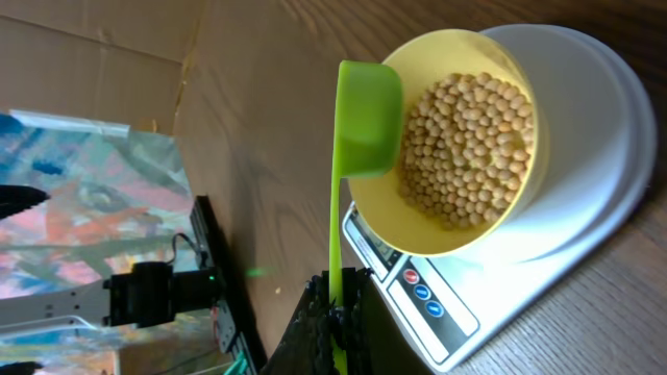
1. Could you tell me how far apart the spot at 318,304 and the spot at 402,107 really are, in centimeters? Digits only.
7.3
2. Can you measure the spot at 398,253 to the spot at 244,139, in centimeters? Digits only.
36.8
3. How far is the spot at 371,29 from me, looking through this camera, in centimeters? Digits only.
33.4
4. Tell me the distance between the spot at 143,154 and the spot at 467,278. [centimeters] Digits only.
96.9
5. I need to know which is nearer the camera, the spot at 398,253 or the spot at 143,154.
spot at 398,253
